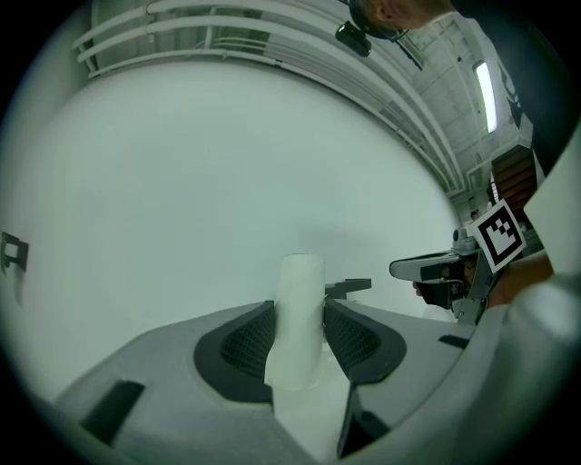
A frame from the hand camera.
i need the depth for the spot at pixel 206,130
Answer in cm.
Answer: 33.6 centimeters
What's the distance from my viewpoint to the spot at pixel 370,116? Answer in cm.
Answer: 100.5 centimeters
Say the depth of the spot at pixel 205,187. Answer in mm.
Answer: 290 millimeters
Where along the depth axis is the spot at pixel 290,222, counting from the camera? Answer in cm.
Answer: 34.7 centimeters
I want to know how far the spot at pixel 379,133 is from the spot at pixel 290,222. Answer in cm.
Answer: 133.6 centimeters
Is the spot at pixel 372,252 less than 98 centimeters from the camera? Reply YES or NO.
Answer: YES
